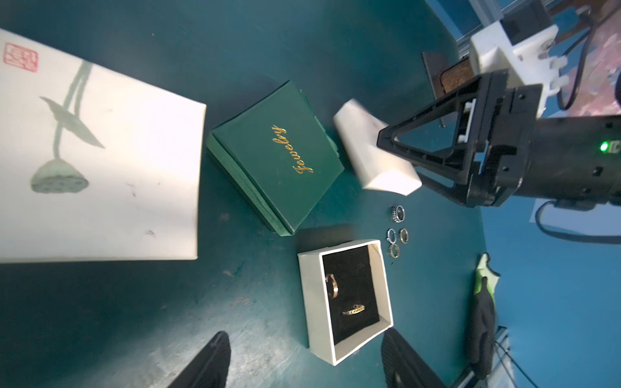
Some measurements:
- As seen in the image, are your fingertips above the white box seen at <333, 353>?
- Yes
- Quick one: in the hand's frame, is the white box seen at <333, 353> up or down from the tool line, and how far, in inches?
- 3.4 inches down
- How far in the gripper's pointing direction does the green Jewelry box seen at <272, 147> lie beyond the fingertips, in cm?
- 9.5 centimetres
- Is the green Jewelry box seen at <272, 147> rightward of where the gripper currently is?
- No
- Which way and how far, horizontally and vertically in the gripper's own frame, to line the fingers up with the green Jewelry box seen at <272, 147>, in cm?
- 2.5 centimetres left and 5.2 centimetres up
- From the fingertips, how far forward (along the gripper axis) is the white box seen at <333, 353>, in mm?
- 40 millimetres
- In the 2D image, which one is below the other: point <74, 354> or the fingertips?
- Point <74, 354>
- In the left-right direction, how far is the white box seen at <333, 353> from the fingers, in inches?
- 0.8 inches right
